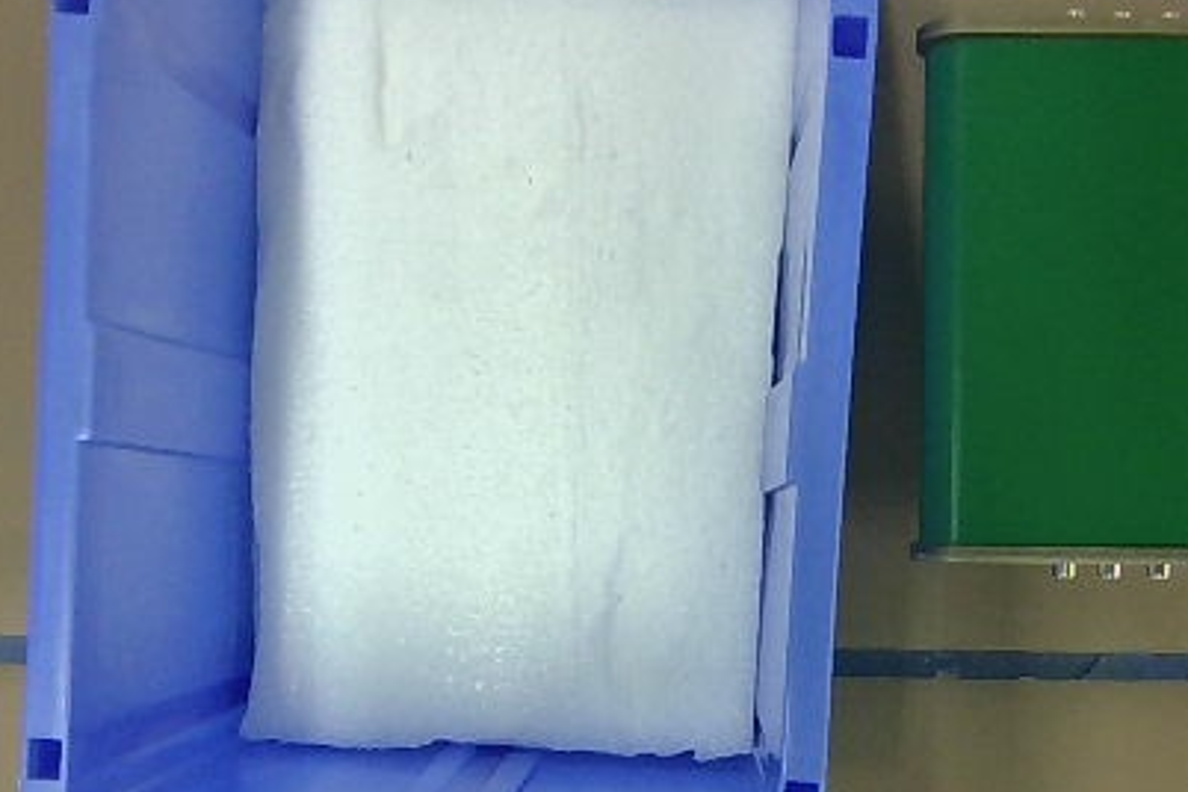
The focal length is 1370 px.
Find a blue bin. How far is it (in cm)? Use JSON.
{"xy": [146, 787], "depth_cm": 38.2}
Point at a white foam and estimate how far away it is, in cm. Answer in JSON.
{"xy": [527, 152], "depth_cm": 44.1}
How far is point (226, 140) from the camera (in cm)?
42.2
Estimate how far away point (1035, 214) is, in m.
0.403
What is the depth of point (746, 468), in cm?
44.4
